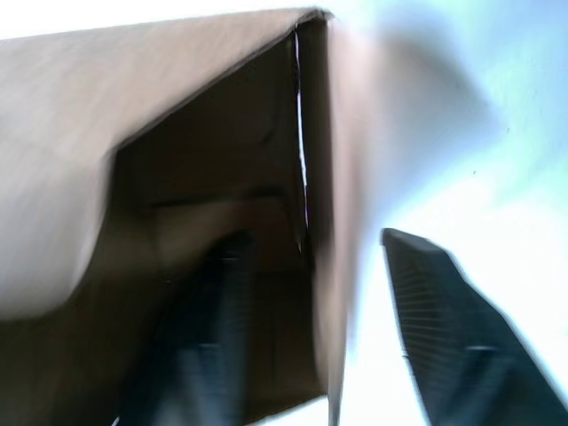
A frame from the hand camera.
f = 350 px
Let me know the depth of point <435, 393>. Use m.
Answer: 0.065 m
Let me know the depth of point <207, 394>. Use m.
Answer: 0.064 m
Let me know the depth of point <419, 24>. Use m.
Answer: 0.120 m
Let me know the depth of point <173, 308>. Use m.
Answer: 0.064 m
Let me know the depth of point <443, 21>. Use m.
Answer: 0.122 m
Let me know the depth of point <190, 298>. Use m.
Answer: 0.067 m
